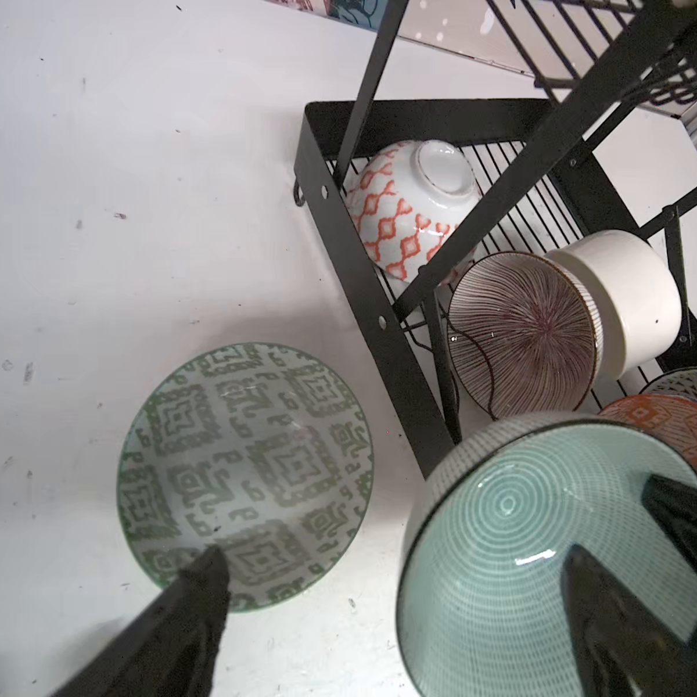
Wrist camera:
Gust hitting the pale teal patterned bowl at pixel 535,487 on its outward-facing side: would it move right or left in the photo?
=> Left
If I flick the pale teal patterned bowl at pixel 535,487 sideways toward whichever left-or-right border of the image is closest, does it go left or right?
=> Right
